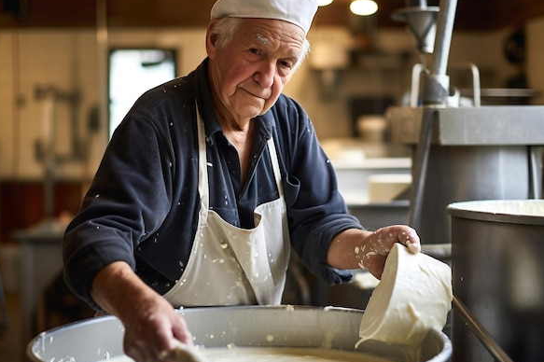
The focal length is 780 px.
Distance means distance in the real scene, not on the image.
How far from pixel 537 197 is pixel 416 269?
0.93m

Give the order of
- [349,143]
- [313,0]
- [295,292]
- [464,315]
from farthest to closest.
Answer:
1. [349,143]
2. [295,292]
3. [313,0]
4. [464,315]

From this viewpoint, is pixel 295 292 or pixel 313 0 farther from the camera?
pixel 295 292

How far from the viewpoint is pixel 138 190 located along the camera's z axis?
4.67ft

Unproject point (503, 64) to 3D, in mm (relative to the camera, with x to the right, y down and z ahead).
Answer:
(2318, -1164, 7824)

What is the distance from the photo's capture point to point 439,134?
6.72ft

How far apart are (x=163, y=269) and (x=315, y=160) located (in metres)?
0.45

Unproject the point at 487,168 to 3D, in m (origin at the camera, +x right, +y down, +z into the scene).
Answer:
(0.58, -0.03, 2.11)

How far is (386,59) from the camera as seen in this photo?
25.6 feet

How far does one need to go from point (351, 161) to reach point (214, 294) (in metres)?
3.63

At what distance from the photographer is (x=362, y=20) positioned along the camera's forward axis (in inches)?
298

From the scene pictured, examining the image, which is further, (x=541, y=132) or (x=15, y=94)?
(x=15, y=94)

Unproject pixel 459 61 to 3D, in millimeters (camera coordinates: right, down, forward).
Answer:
(1943, -1242, 8090)

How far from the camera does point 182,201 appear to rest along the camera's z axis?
1.61m

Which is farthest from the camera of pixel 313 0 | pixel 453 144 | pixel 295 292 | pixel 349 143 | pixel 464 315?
pixel 349 143

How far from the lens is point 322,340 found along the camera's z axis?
1.55 metres

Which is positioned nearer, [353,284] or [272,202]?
[272,202]

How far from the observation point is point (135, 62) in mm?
7639

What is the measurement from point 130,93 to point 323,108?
194 cm

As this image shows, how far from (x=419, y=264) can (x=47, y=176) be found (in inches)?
261

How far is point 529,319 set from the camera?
50.7 inches

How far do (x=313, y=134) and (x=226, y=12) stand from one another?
388 millimetres

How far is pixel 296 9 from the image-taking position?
158 cm
